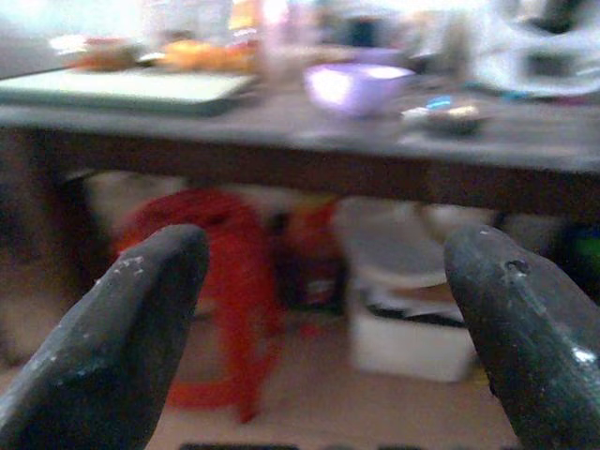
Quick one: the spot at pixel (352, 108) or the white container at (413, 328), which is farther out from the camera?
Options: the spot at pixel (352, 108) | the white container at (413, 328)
the white container at (413, 328)
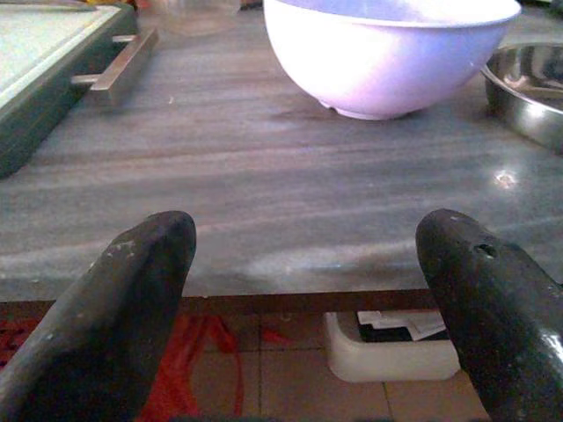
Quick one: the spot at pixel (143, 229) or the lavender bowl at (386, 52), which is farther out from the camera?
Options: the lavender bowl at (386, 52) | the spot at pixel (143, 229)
the lavender bowl at (386, 52)
